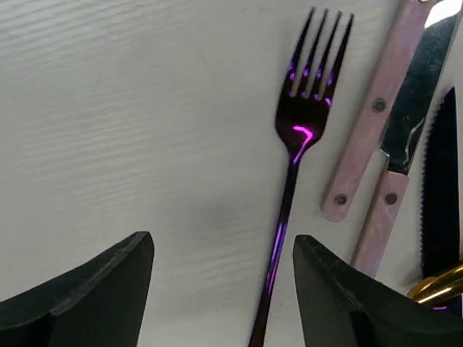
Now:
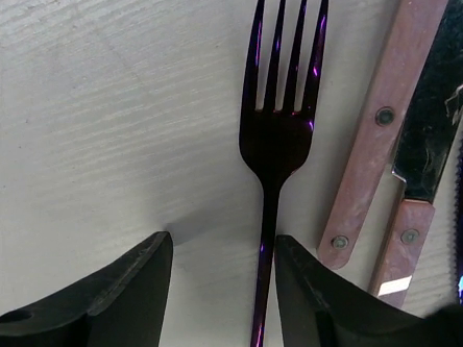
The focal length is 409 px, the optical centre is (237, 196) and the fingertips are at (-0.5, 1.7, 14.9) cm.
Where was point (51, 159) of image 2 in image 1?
[128, 120]
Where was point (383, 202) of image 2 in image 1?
[373, 171]
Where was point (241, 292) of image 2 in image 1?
[260, 245]
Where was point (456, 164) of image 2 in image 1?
[423, 148]
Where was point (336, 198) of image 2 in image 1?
[340, 164]
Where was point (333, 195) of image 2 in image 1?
[338, 160]
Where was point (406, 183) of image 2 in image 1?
[389, 158]
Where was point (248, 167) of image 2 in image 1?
[279, 137]
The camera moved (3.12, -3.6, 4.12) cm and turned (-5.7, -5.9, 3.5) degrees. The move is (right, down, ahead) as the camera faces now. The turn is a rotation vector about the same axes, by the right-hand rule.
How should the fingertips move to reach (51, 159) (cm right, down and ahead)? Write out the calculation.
Same point in image 1: (128, 120)
Lens distortion: small
With the camera's turn undone = (128, 120) rotated by (5.7, 5.9, -3.5) degrees = (164, 85)
Disparity in x = 164 − 51 = 113 px
Pixels from centre = 164 − 237 = -73 px
Depth = (focal length × move right − pixels from centre × move ahead) ÷ disparity = (409 × 3.12 − (-73) × 4.12) ÷ 113 = (1276.08 − (-300.76)) ÷ 113 = 1576.84 ÷ 113 = 14.0 cm
Right of the camera = (x − centre x) × depth ÷ focal length = (51 − 237) × 14.0 ÷ 409 = -6.4 cm
Down from the camera = (y − centre y) × depth ÷ focal length = (159 − 196) × 14.0 ÷ 409 = -1.3 cm
Offset = (right, down, depth) − fingertips = (-6.4, -1.3, 14.0) − (-0.5, 1.7, 14.9) = (-5.9, -3.0, -0.9) cm
Between the fingers? no
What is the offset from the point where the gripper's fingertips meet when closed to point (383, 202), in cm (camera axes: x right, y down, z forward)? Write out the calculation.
Same point in image 1: (373, 171)
Lens distortion: small
With the camera's turn undone = (373, 171) rotated by (5.7, 5.9, -3.5) degrees = (420, 118)
Disparity in y = 118 − 202 = -84 px
Pixels from centre = 118 − 196 = -78 px
Depth = (focal length × move down − pixels from centre × move ahead) ÷ disparity = (409 × (-3.6) − (-78) × 4.12) ÷ (-84) = (-1472.4 − (-321.36)) ÷ (-84) = -1151.04 ÷ (-84) = 13.7 cm
Right of the camera = (x − centre x) × depth ÷ focal length = (383 − 237) × 13.7 ÷ 409 = 4.9 cm
Down from the camera = (y − centre y) × depth ÷ focal length = (202 − 196) × 13.7 ÷ 409 = 0.2 cm
Offset = (right, down, depth) − fingertips = (4.9, 0.2, 13.7) − (-0.5, 1.7, 14.9) = (5.4, -1.5, -1.2) cm
Between the fingers? no
